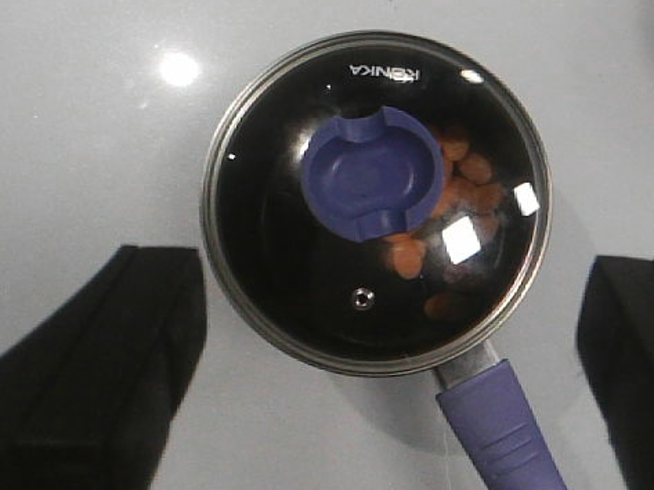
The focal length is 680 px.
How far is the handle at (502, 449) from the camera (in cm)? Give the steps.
True size ≈ 3.2 cm
Edge pixels: (475, 463), (539, 431)
Apparent size = √((539 - 475)² + (463 - 431)²) = 72 px
Distance from the camera = focal length × true size / apparent size = 680 × 3.2 / 72 = 30.2 cm
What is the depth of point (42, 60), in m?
0.443
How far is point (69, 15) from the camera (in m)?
0.450
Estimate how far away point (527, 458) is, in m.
0.296
